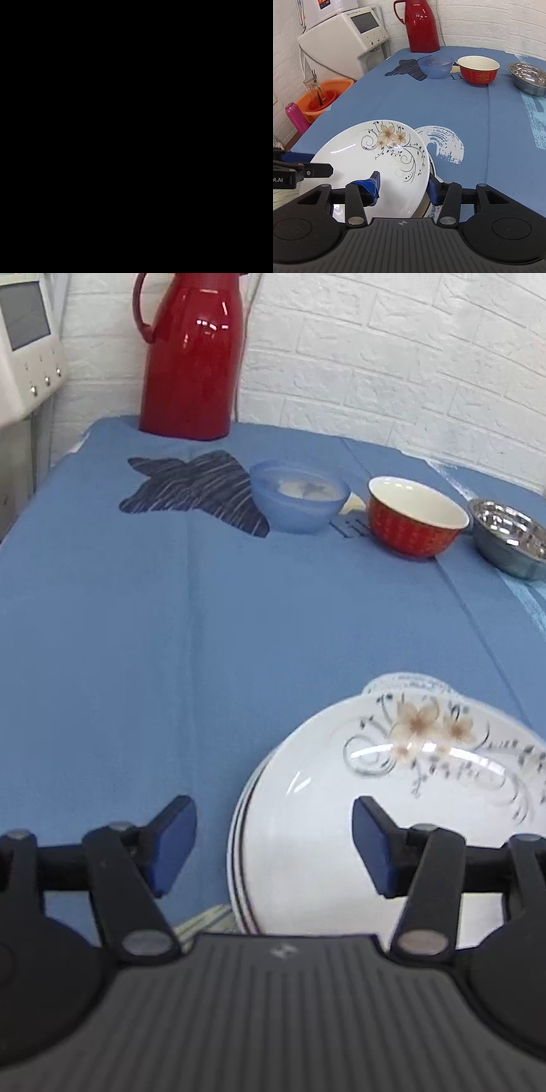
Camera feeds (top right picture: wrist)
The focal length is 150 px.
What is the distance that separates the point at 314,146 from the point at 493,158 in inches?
13.96

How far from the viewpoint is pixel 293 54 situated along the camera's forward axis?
26.37 inches

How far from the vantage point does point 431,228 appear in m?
0.053

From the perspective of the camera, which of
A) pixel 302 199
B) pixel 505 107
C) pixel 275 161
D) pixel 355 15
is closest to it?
pixel 302 199

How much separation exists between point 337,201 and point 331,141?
129 mm

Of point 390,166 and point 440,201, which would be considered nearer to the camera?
point 440,201

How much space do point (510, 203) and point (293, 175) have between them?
173mm

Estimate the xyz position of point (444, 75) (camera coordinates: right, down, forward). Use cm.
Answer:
(9.6, -16.6, 39.8)

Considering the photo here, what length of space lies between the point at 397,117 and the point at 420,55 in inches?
15.88

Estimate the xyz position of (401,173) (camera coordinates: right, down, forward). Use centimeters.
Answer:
(-0.8, 3.7, 15.2)

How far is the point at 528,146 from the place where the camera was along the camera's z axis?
0.686 feet

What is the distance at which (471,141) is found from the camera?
242 mm

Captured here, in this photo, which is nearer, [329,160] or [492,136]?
[329,160]

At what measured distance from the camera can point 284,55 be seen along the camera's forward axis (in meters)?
0.615

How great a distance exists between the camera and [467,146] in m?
0.237

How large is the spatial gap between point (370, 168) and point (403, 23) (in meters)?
0.649

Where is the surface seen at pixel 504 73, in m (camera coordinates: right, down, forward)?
(0.290, -0.190, 0.388)

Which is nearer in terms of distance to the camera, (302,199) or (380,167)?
(302,199)

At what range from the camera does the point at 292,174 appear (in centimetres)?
11.8

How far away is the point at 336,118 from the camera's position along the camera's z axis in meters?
0.362

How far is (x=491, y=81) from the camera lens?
1.094 ft

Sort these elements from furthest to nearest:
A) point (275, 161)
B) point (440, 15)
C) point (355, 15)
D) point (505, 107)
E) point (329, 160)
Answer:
point (440, 15) → point (355, 15) → point (505, 107) → point (329, 160) → point (275, 161)

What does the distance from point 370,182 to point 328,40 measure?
76.5 cm
